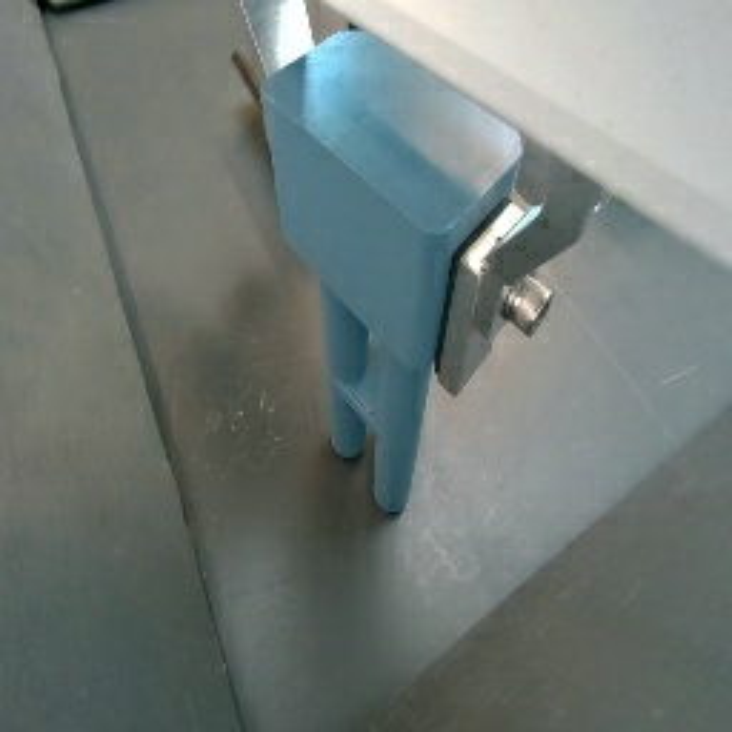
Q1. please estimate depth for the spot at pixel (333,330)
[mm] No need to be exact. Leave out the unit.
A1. 178

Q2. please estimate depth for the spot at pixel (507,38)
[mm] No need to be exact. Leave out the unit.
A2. 70

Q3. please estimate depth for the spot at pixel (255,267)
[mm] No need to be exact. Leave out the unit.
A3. 290

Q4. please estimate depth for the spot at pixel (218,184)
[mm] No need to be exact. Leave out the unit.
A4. 320

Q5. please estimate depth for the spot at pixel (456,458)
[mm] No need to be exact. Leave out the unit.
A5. 241

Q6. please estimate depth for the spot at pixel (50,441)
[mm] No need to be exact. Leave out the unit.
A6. 187

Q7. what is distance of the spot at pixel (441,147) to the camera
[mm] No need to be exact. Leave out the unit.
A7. 116

